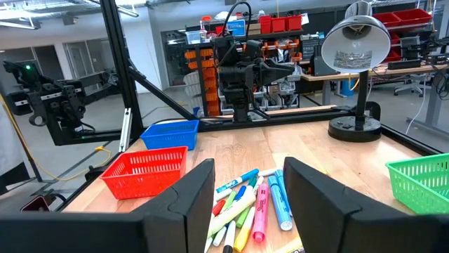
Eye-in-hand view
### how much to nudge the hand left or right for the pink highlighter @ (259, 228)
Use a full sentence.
To be in line with the pink highlighter @ (259, 228), the fingertips should slide 3.6 cm right.

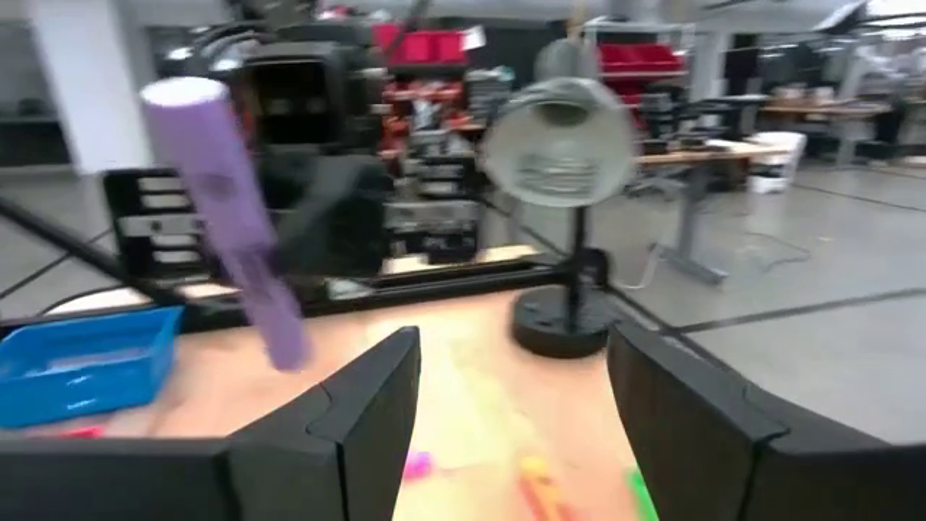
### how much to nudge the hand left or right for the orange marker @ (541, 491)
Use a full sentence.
To be in line with the orange marker @ (541, 491), the fingertips should slide 4.5 cm right.

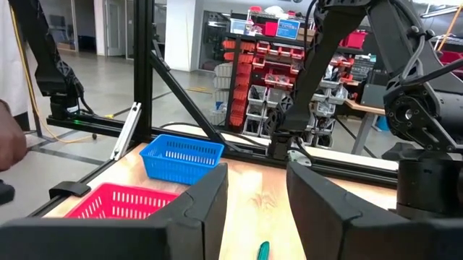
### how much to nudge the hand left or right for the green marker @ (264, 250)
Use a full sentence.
To be in line with the green marker @ (264, 250), the fingertips should slide 3.4 cm right.

